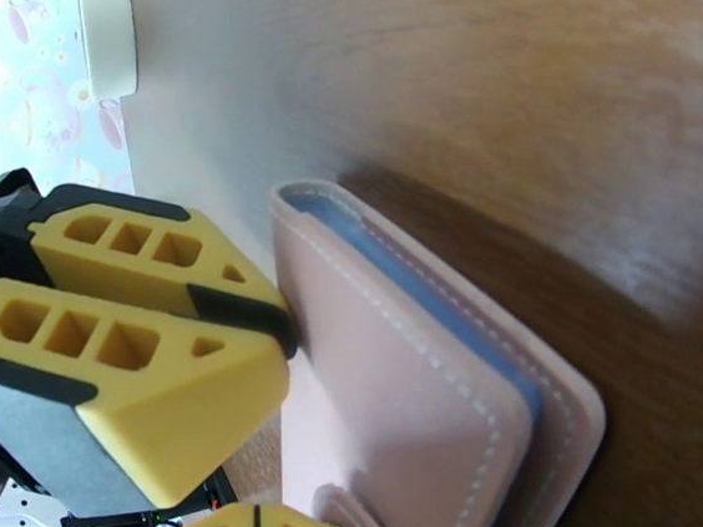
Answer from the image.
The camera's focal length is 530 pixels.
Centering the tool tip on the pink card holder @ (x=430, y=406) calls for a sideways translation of 17mm to the right.
